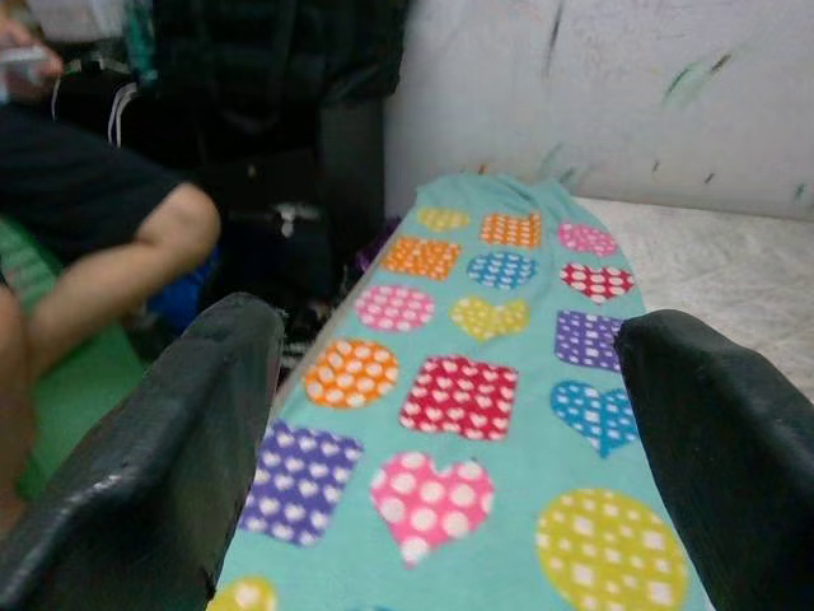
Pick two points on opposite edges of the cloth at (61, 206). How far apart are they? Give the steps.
Physical size: about 19.2 cm
Opposite edges: (44, 245), (93, 136)
Apparent size = sqrt((93 - 44)^2 + (245 - 136)^2) = 120 px
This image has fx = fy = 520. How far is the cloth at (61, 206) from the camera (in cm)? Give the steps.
Depth = focal length * physical size / apparent size = 520 * 19.2 / 120 = 83.2 cm
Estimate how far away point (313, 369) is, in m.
0.679
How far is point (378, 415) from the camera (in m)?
0.615
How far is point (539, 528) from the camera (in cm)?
49.1
